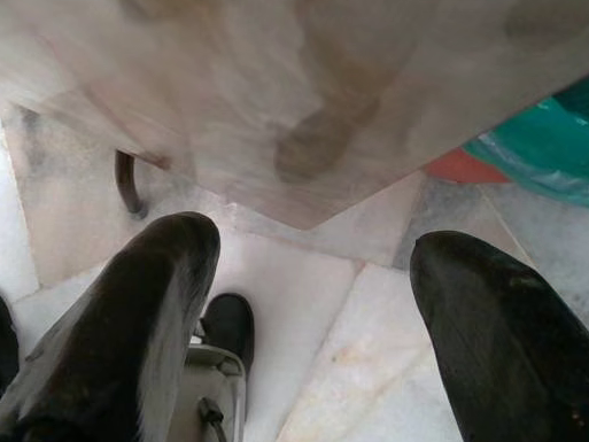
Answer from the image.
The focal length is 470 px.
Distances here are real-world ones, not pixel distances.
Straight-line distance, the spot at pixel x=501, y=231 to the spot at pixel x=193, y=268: 650mm.
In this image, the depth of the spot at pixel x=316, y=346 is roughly 640mm.
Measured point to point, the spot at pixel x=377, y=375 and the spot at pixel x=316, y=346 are 94mm apart.
